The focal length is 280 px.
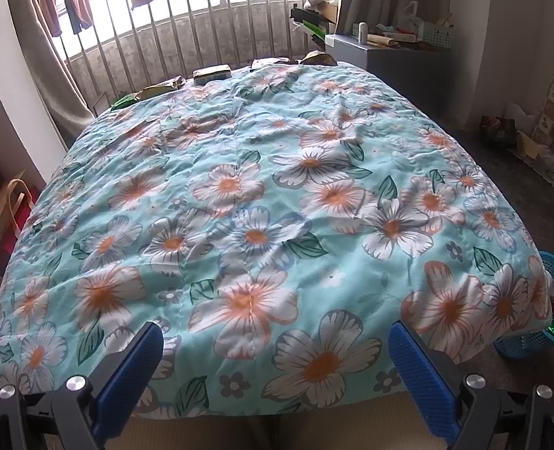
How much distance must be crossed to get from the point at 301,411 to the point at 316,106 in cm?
36.0

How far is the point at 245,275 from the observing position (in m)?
0.192

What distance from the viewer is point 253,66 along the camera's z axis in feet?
1.723

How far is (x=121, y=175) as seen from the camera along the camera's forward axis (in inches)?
11.88

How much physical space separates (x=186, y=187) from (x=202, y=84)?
0.330m

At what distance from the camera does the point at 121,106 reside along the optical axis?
0.497m

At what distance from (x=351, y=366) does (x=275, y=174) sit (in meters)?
0.177

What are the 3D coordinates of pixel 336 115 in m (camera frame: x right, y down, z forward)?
(0.076, -0.142, 0.339)

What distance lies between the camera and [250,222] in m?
0.226

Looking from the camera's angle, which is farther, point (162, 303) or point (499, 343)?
point (499, 343)

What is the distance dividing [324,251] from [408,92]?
1.327m

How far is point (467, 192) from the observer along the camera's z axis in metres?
0.238

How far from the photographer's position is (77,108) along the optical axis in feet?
3.613

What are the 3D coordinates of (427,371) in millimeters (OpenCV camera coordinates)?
(48, 46, 72)

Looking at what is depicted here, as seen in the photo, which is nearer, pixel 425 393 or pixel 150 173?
pixel 425 393

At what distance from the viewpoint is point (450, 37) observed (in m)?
1.035
